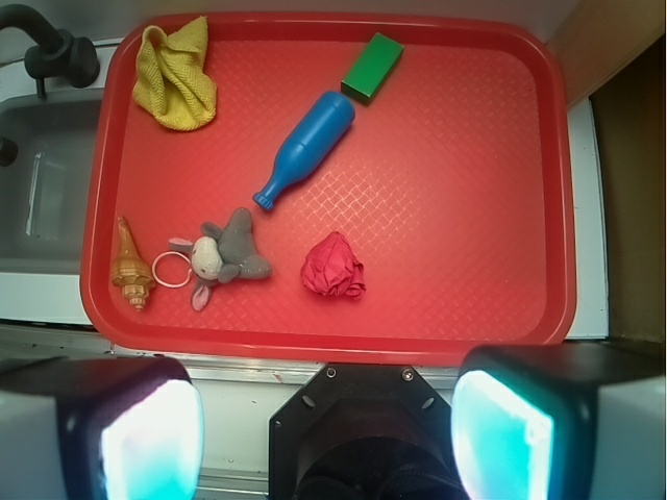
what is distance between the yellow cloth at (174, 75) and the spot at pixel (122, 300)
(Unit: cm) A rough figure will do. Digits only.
20
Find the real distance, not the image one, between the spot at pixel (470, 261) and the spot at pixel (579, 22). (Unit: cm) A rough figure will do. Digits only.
23
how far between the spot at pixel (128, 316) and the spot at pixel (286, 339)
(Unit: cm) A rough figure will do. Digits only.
14
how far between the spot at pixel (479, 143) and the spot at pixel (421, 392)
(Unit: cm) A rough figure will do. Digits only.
22
